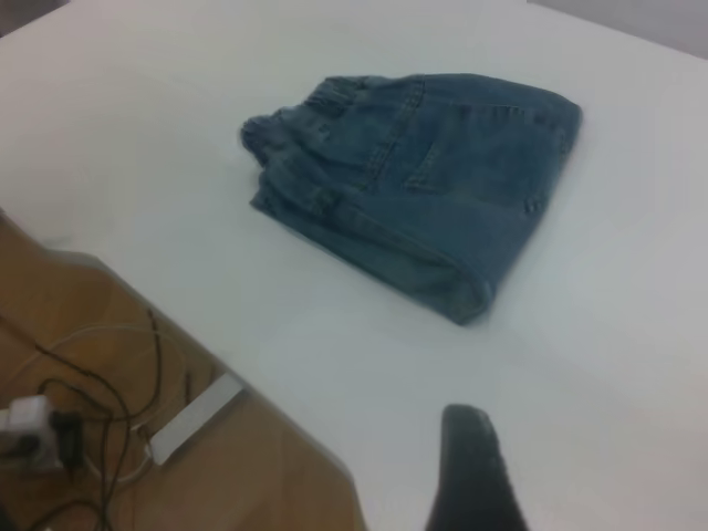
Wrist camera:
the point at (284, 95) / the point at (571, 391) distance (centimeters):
43.0
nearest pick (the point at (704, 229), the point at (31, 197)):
point at (704, 229)
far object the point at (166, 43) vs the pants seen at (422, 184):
point at (166, 43)
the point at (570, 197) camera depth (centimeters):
57.8
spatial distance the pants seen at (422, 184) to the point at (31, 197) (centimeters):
37.8
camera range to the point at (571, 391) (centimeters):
46.5
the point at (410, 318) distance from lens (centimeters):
51.4
